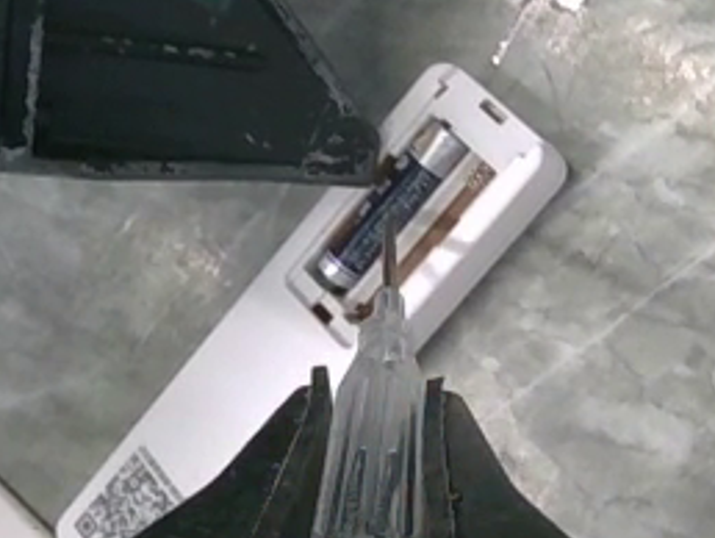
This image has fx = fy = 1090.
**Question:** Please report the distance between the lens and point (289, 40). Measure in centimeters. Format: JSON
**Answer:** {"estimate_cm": 21.7}

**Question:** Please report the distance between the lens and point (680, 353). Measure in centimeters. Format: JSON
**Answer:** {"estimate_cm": 23.0}

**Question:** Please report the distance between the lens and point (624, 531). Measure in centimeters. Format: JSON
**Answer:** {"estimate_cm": 23.3}

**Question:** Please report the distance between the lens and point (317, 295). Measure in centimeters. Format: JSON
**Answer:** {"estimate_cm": 24.3}

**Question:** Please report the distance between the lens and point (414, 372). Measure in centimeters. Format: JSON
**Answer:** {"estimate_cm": 15.7}

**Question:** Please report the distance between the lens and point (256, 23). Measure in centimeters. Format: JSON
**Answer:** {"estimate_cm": 21.3}

